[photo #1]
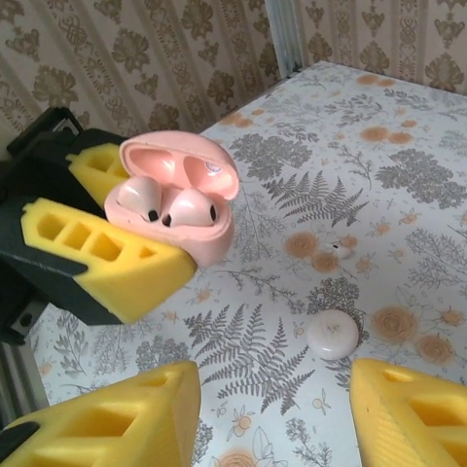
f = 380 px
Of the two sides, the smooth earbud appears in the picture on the left.
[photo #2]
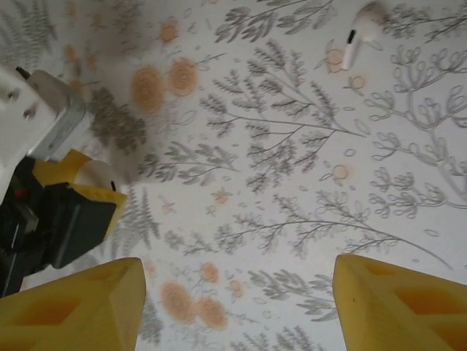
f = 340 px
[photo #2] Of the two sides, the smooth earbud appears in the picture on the right.
